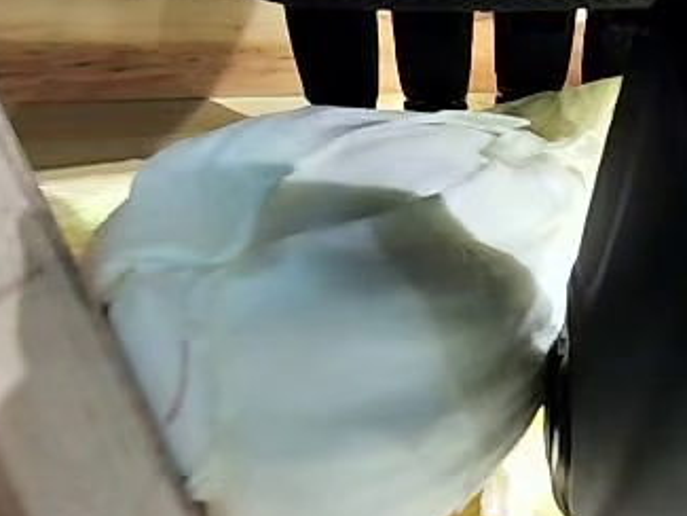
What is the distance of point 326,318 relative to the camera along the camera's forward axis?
74 mm

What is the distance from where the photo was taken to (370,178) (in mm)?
79

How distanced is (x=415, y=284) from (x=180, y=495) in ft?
0.123

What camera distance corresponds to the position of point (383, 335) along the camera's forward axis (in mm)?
75

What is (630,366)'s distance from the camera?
0.059 meters

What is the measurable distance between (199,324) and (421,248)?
26 mm

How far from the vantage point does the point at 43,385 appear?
0.275 feet

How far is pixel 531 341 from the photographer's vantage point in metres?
0.079

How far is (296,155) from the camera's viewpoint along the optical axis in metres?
0.082

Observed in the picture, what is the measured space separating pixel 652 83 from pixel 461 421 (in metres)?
0.047

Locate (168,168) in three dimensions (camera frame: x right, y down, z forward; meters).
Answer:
(-0.021, -0.012, 0.087)

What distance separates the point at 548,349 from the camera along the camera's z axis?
8.0 centimetres

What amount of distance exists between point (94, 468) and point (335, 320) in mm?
32

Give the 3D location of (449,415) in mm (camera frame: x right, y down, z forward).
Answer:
(13, 19, 77)

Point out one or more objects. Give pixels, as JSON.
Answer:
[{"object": "cabbage", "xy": [337, 299]}]
